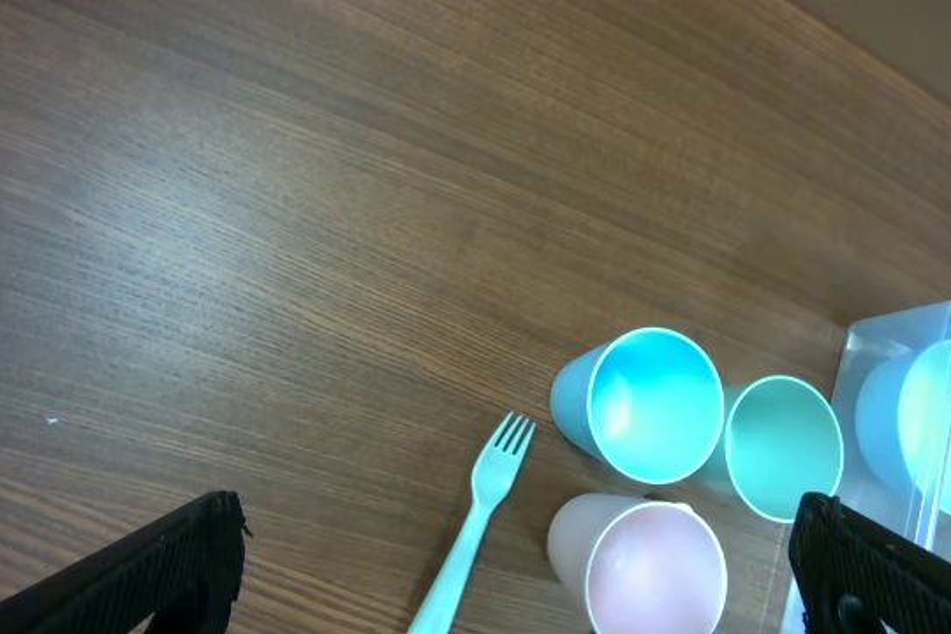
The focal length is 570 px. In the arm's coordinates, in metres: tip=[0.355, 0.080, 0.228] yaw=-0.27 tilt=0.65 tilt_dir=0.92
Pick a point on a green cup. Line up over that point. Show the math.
Green cup: at (779, 460)
Where the gripper would land: (403, 433)
Offset right in the image ≈ 0.212 m
Offset up in the image ≈ -0.014 m
Image right, in the arm's axes = (cos(yaw), sin(yaw)) = (cos(-0.27), sin(-0.27)) = (0.964, -0.267)
Image up, in the arm's axes = (-sin(yaw), cos(yaw)) = (0.267, 0.964)
Move = offset right × image right + offset up × image up = 0.212 × (0.964, -0.267) + (-0.014) × (0.267, 0.964) = (0.201, -0.070) m
New position = tip + move = (0.355, 0.080) + (0.201, -0.070) = (0.556, 0.010) m
Length of the move = √(0.201² + (-0.070)²) = 0.213 m
Lined up before moving (within 0.02 m)? 0.213 ≥ 0.02, so no
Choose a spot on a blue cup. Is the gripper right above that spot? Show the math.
Blue cup: at (638, 390)
Where the gripper would land: (403, 433)
Offset right in the image ≈ 0.140 m
Offset up in the image ≈ 0.027 m
Image right, in the arm's axes = (cos(yaw), sin(yaw)) = (cos(-0.27), sin(-0.27)) = (0.964, -0.267)
Image up, in the arm's axes = (-sin(yaw), cos(yaw)) = (0.267, 0.964)
Move = offset right × image right + offset up × image up = 0.140 × (0.964, -0.267) + 0.027 × (0.267, 0.964) = (0.142, -0.011) m
New position = tip + move = (0.355, 0.080) + (0.142, -0.011) = (0.497, 0.069) m
Length of the move = √(0.142² + (-0.011)²) = 0.142 m
Lined up (within 0.02 m)? 0.142 ≥ 0.02, so no
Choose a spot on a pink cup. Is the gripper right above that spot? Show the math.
Pink cup: at (634, 552)
Where the gripper would land: (403, 433)
Offset right in the image ≈ 0.113 m
Offset up in the image ≈ -0.057 m
Image right, in the arm's axes = (cos(yaw), sin(yaw)) = (cos(-0.27), sin(-0.27)) = (0.964, -0.267)
Image up, in the arm's axes = (-sin(yaw), cos(yaw)) = (0.267, 0.964)
Move = offset right × image right + offset up × image up = 0.113 × (0.964, -0.267) + (-0.057) × (0.267, 0.964) = (0.094, -0.085) m
New position = tip + move = (0.355, 0.080) + (0.094, -0.085) = (0.449, -0.005) m
Length of the move = √(0.094² + (-0.085)²) = 0.127 m
Lined up (within 0.02 m)? 0.127 ≥ 0.02, so no
